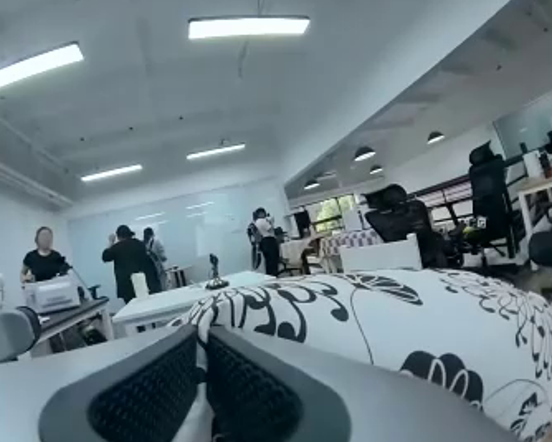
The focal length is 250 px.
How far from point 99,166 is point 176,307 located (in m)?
5.12

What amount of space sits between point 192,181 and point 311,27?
3.99 metres

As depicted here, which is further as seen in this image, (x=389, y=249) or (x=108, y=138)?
(x=108, y=138)

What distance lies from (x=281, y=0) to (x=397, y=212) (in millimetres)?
2832

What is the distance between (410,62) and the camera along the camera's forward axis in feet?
8.32

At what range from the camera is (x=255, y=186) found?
6.06 meters

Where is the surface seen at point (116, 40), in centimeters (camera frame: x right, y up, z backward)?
(-179.2, 218.5, -210.4)

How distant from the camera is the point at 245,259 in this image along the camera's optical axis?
5.70m

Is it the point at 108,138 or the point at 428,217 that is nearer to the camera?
the point at 428,217

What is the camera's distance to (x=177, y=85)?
3.42 m

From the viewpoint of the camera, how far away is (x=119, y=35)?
2.06 meters

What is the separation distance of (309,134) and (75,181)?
17.594ft

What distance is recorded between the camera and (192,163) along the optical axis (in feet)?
18.26

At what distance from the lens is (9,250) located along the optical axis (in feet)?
8.04

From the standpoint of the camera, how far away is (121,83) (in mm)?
2829

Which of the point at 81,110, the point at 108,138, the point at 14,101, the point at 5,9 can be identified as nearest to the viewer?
the point at 5,9

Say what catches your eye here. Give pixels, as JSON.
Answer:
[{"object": "cushion", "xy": [420, 325]}]

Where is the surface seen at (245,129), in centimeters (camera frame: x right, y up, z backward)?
(-68.7, 222.8, -584.1)
